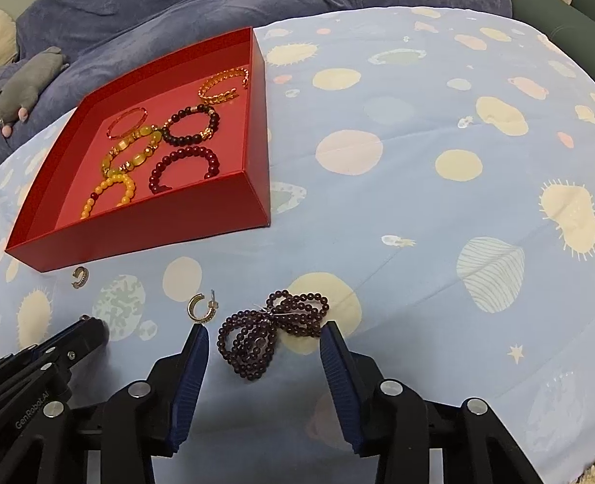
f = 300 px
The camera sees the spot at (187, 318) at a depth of 16.5 centimetres.
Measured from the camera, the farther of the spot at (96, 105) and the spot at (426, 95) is the spot at (96, 105).
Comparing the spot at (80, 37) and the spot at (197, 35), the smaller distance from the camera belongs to the spot at (197, 35).
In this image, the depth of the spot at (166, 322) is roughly 16.6 centimetres.
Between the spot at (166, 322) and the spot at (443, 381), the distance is 15.8 centimetres.
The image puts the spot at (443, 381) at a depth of 12.2 centimetres.
